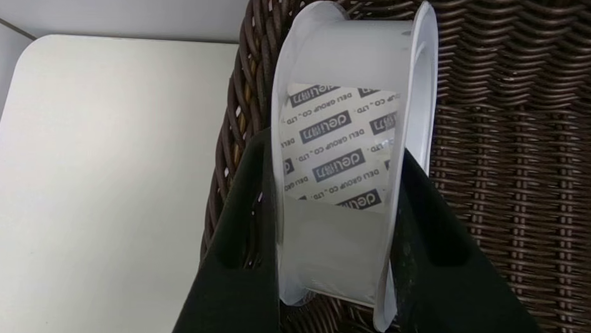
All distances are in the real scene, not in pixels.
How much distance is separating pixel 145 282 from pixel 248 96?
6.64 inches

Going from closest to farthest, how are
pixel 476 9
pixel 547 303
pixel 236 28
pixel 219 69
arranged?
pixel 476 9
pixel 547 303
pixel 236 28
pixel 219 69

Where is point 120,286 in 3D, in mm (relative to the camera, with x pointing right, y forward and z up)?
(-113, 260, -77)

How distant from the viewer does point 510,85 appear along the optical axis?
198 mm

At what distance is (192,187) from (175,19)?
0.351ft

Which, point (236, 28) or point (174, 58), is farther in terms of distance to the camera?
point (174, 58)

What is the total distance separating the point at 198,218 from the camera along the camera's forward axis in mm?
256

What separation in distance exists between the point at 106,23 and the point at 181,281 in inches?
7.14

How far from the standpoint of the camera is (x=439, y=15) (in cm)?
16.3

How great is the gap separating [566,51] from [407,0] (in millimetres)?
73

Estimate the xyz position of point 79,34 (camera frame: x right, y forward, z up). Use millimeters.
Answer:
(-165, 304, 101)

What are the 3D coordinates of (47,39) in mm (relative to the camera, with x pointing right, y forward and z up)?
(-194, 310, 99)

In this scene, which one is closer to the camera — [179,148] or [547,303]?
[547,303]

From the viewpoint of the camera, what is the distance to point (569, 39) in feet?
0.529

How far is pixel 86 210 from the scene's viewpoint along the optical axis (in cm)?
27.5

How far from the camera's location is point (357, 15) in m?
0.171

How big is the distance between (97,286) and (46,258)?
0.046m

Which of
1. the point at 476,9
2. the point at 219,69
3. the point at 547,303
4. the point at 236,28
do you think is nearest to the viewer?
the point at 476,9

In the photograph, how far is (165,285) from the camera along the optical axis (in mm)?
253

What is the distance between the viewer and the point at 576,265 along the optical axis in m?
0.194

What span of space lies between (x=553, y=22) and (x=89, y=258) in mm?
288

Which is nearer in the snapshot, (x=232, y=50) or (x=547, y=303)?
(x=547, y=303)

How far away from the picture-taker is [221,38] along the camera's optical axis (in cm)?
26.9
